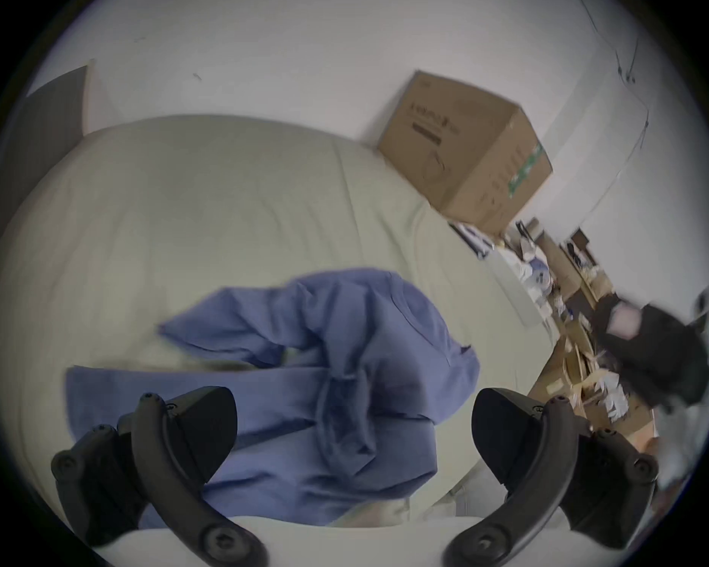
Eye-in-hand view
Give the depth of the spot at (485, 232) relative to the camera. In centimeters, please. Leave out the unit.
89.2
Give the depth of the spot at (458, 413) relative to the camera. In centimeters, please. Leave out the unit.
24.5
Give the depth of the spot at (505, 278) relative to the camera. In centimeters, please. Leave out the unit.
57.3
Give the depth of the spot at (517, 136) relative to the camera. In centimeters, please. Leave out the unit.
47.3
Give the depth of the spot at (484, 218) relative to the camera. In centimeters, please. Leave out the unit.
80.9
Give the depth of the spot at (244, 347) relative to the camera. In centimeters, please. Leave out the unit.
17.8
